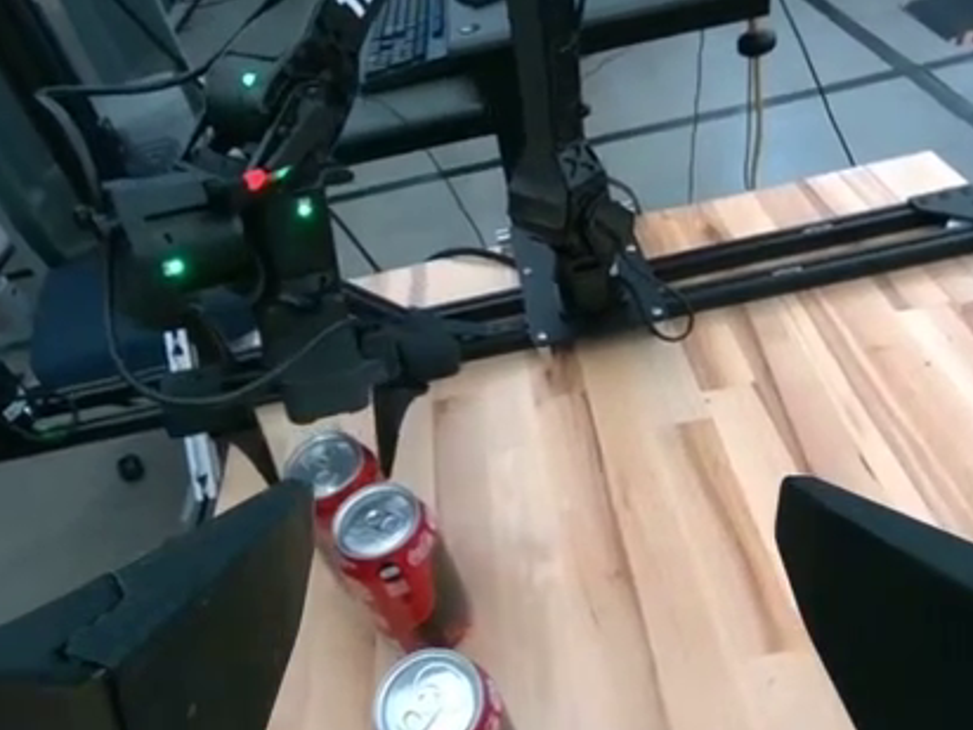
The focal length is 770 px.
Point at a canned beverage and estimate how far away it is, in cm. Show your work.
Location: (397, 565)
Endpoints: (353, 590), (448, 549)
Size in pixels = √((448 - 353)² + (590 - 549)²) = 103 px
Real size ≈ 6.2 cm
Distance from the camera = focal length × real size / size in pixels = 770 × 6.2 / 103 = 46.3 cm
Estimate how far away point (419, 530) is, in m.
0.452
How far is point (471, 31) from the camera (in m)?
1.103
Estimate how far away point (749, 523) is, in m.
0.542
